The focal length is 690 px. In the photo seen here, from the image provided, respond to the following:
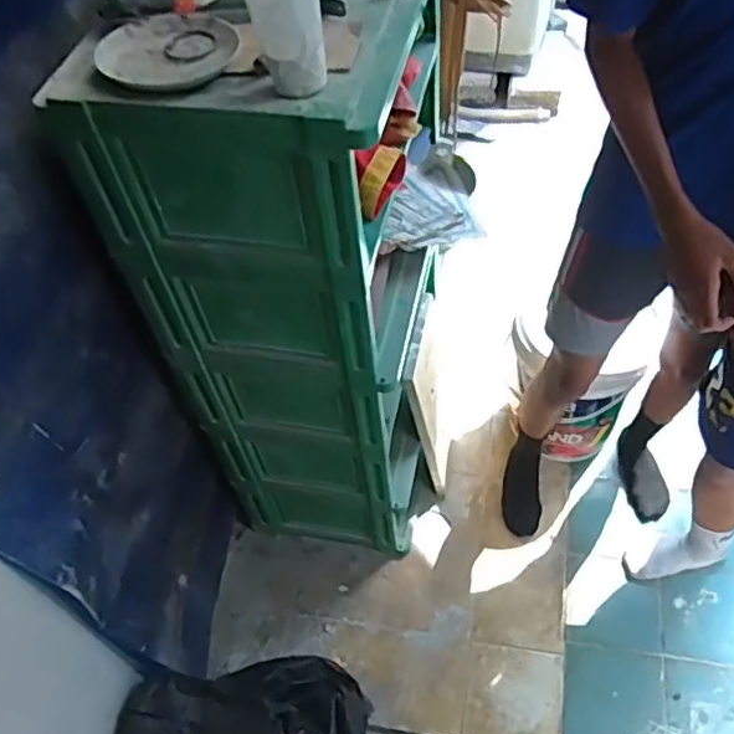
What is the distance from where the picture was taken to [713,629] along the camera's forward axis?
1489 mm

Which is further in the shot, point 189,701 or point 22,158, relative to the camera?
point 189,701

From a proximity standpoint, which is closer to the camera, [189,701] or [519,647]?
[189,701]

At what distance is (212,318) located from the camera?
43.00 inches

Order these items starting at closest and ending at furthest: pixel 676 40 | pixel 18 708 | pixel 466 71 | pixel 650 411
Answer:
pixel 676 40
pixel 18 708
pixel 650 411
pixel 466 71

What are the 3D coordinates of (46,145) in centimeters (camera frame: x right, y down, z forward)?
(-38.6, -26.5, 86.7)

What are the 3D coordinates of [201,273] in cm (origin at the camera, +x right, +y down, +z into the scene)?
(-23.7, -13.3, 101.8)

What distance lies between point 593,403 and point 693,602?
511mm

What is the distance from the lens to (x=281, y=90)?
0.793m

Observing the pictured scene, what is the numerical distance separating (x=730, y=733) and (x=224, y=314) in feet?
4.258

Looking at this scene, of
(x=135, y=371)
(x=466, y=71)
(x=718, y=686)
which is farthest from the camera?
(x=466, y=71)

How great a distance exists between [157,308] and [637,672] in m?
1.224

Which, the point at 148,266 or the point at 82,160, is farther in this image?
the point at 148,266

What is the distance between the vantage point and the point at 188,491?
1392 millimetres

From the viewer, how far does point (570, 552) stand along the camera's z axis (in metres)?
1.626

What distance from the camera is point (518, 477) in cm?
171.0

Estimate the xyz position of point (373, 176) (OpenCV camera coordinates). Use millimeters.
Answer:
(9, -266, 995)

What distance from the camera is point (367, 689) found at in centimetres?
149.1

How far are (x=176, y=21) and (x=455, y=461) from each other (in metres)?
1.229

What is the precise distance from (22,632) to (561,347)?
0.981 metres

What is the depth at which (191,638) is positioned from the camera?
1414 millimetres

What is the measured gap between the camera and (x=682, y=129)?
882 millimetres

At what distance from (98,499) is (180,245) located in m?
0.444
